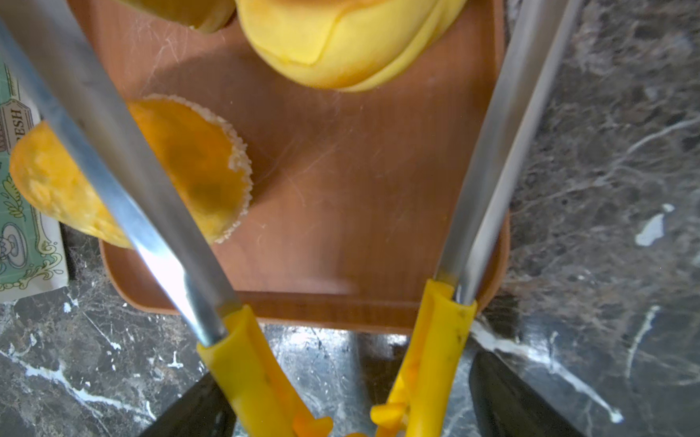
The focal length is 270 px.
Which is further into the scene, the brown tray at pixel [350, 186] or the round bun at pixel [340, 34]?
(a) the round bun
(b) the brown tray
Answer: b
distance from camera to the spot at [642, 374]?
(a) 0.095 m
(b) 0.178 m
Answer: a
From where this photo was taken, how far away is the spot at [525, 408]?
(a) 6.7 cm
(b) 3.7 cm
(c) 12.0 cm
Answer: a
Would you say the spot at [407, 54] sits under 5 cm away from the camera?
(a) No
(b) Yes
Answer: a
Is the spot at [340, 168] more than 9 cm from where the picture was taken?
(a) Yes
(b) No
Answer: a
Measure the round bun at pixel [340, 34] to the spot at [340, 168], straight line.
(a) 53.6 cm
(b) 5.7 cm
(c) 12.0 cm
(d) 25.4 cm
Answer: b
